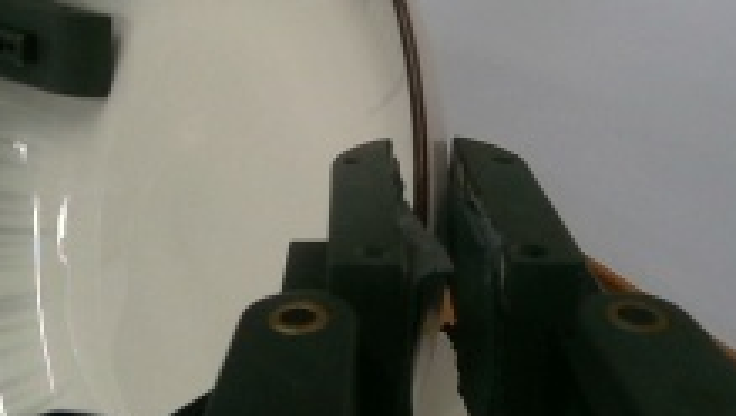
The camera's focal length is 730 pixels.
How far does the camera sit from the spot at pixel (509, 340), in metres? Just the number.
0.076
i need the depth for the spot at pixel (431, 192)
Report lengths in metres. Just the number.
0.097
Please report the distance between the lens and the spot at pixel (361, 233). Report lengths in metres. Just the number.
0.081
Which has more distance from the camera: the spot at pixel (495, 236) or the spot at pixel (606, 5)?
spot at pixel (606, 5)
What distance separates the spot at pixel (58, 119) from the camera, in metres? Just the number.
0.215
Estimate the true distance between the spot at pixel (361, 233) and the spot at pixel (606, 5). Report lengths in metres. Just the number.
0.286
